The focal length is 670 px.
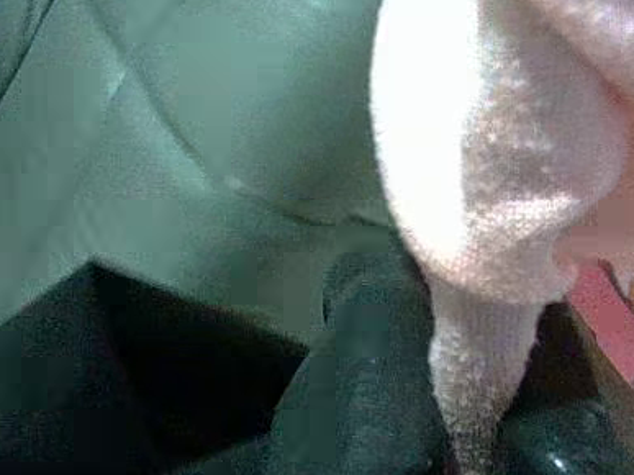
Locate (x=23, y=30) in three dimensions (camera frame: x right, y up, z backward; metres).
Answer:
(-0.364, 0.260, -0.864)

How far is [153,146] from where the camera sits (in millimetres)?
601

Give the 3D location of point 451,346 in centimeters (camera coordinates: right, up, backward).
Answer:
(1.2, -1.0, -6.0)

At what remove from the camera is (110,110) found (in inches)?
26.75

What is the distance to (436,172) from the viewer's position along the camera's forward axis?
0.058 meters

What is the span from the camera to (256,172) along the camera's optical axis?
563 millimetres

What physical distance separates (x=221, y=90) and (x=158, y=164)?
0.087 m

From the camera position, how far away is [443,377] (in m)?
0.060

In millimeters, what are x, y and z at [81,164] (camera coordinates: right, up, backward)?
(-236, 74, -696)

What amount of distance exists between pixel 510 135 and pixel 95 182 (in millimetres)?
642

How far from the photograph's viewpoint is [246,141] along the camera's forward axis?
0.556 m

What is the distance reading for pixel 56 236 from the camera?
68.1 cm

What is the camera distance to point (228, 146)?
0.561 meters

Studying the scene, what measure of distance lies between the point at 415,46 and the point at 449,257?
2.0 centimetres

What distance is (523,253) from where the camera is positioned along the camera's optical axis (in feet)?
0.184

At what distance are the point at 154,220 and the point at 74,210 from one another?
0.125 metres

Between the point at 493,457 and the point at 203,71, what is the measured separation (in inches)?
22.04
